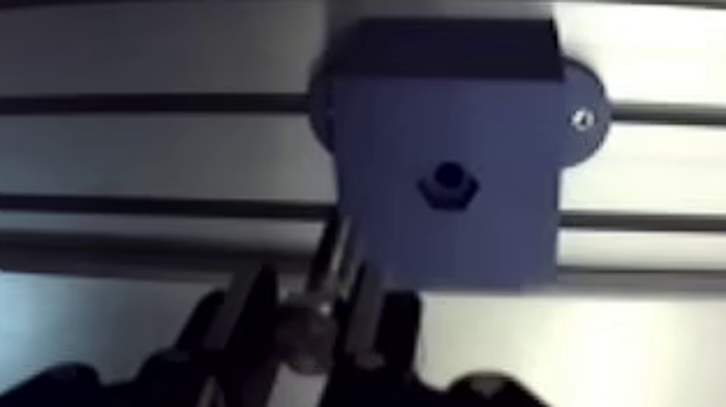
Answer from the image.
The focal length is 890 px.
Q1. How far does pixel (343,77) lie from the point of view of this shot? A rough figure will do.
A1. 11 in

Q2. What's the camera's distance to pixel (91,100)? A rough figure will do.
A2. 15 in

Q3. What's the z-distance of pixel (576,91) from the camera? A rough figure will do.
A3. 13 in

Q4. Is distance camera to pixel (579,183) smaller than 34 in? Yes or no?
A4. Yes

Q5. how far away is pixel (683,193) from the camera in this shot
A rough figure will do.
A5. 14 in

